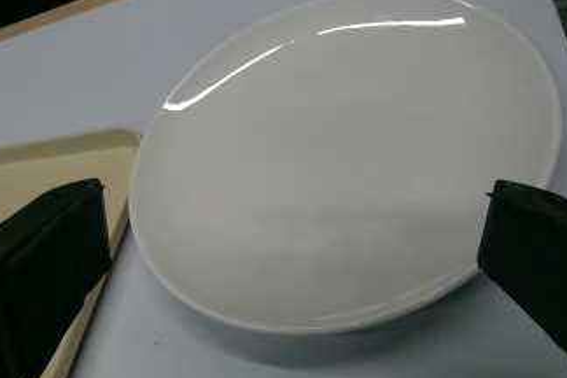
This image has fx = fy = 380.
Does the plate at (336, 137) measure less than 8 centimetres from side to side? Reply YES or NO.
NO
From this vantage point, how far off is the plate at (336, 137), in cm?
The plate at (336, 137) sits about 19.0 centimetres away.
